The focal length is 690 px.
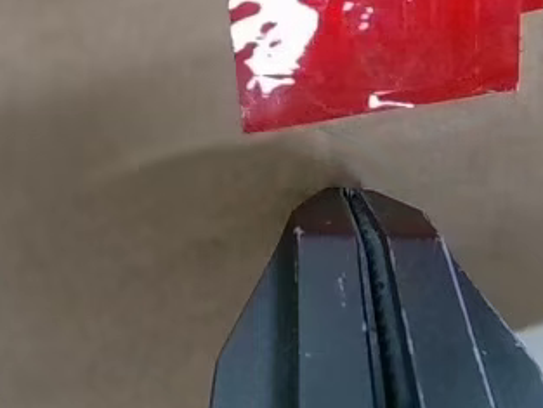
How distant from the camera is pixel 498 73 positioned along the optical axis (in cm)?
9.9

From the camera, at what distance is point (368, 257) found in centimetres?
7.6

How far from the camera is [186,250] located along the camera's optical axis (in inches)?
3.82

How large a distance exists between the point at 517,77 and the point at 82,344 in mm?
74

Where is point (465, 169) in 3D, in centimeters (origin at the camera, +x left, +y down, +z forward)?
(-2.9, -0.5, 10.2)

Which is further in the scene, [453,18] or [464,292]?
[453,18]

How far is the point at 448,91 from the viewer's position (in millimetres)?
99

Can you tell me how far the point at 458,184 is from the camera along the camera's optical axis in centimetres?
10.3

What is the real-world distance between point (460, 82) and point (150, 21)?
45mm

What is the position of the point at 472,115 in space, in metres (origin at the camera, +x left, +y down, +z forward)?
(-0.030, -0.013, 0.100)

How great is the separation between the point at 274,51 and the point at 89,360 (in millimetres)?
50

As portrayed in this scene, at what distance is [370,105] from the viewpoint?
3.82 inches

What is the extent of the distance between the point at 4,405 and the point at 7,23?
0.168ft

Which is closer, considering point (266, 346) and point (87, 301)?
point (266, 346)

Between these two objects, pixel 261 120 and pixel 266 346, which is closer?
pixel 266 346

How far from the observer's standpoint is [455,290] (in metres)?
0.070

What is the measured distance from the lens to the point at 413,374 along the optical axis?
6.1 cm

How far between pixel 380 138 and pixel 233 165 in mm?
22

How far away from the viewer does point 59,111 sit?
3.52 inches

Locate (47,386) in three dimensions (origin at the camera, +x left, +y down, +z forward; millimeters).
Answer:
(31, 25, 97)
